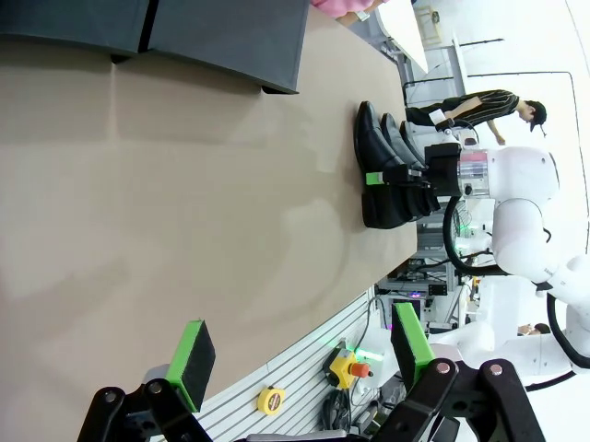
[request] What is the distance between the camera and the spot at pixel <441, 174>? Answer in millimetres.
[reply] 533 mm
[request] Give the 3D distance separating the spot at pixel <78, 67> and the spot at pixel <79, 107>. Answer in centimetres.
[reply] 3.9 cm
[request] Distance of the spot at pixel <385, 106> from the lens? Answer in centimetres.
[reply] 82.6 cm
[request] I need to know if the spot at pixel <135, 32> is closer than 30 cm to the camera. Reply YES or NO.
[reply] YES
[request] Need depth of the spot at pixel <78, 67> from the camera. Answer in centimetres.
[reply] 23.5 cm
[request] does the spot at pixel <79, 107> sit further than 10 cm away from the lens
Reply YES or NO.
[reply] YES
